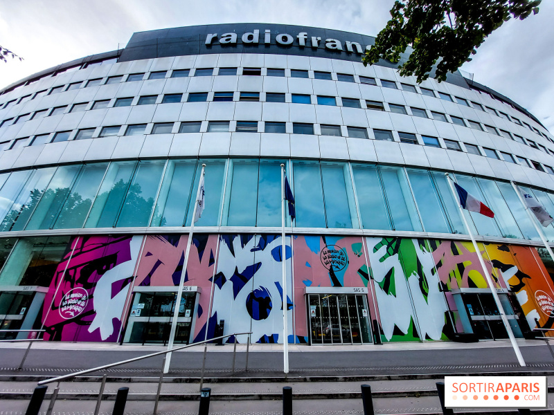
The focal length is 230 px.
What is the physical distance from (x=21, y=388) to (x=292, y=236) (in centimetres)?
1202

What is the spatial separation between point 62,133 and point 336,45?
27841 millimetres

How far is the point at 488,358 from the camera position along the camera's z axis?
27.9 feet

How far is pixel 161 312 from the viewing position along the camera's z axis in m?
12.8

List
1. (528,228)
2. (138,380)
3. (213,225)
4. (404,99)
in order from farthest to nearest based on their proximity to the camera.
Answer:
1. (404,99)
2. (528,228)
3. (213,225)
4. (138,380)

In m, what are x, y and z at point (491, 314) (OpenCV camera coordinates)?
(13.06, 6.52, 14.01)

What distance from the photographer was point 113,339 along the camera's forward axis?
12.3 meters

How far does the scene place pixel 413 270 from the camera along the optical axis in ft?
47.7

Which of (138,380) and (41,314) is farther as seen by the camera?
(41,314)

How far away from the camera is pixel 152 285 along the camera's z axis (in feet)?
43.7

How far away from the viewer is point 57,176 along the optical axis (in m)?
17.7

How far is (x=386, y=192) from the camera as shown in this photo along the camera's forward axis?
56.7 feet

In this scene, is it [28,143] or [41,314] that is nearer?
[41,314]

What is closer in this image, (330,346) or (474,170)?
(330,346)

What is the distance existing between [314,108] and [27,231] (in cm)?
2294

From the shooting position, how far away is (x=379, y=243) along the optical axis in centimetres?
1512

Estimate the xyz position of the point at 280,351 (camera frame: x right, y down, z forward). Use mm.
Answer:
(135, 6265, 9977)

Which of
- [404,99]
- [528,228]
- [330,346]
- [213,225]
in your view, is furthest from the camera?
[404,99]

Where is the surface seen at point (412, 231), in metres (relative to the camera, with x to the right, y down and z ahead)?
(9.40, 1.66, 15.97)

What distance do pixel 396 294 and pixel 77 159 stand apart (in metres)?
24.7

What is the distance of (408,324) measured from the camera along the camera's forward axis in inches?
519

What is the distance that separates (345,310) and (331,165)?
10.3 metres

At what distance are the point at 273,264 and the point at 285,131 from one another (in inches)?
422
